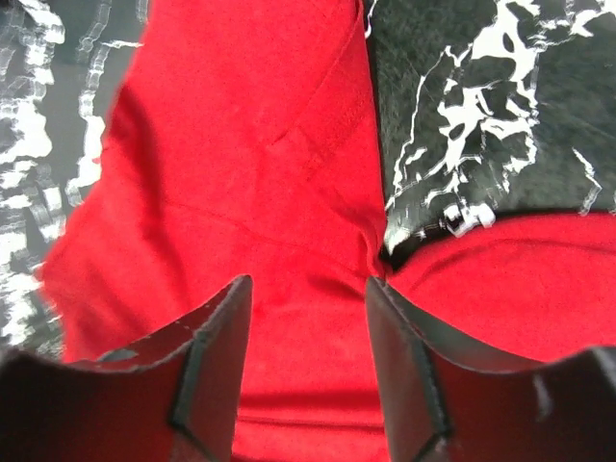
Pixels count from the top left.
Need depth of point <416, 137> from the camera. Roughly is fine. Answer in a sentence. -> The distance from the camera to point <416, 137> is 19 cm.
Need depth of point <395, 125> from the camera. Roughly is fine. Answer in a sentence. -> The distance from the camera to point <395, 125> is 19 cm.
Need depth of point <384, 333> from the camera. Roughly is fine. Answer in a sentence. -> The distance from the camera to point <384, 333> is 11 cm.
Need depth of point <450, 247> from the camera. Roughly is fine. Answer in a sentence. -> The distance from the camera to point <450, 247> is 20 cm.
